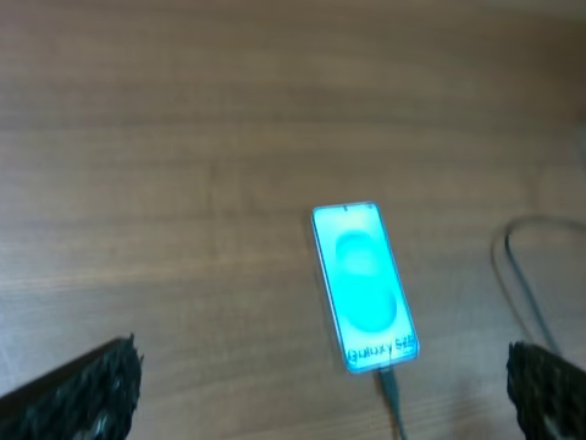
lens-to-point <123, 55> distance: 0.396m
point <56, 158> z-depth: 0.343m
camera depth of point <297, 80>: 0.434m
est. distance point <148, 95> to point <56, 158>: 0.097m
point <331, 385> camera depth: 0.317m
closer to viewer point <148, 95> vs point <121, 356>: point <121, 356>
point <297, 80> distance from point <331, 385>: 0.310m
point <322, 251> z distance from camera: 0.354m
